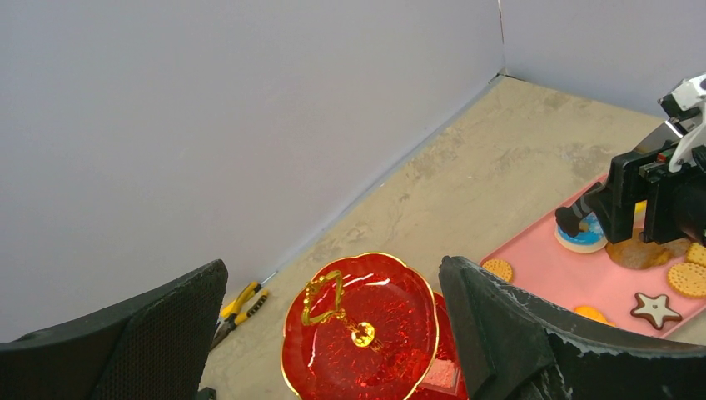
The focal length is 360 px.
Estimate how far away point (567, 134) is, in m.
0.683
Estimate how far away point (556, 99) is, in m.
0.748
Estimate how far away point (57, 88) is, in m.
0.452
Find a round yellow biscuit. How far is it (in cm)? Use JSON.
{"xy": [687, 272], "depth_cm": 46.2}
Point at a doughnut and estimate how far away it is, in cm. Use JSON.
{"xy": [589, 241], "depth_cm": 51.7}
